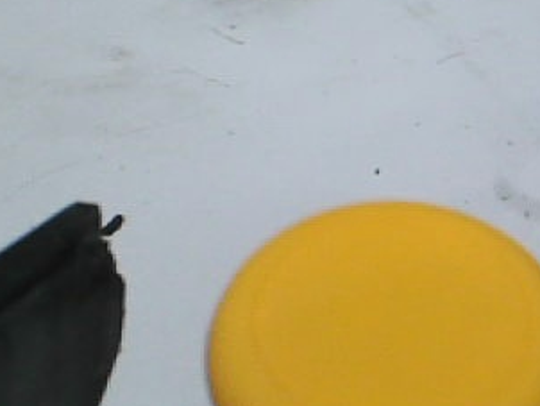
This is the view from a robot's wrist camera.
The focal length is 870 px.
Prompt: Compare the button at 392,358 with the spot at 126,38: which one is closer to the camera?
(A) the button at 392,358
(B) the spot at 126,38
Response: A

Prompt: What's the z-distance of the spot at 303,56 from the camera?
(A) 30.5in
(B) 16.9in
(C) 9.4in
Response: C

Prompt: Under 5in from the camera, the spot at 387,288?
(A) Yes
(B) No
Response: A

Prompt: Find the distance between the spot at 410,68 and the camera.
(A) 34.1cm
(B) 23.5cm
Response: B

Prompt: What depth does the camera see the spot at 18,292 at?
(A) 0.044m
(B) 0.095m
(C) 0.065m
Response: B

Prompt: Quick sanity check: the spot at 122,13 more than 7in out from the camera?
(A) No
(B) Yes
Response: B

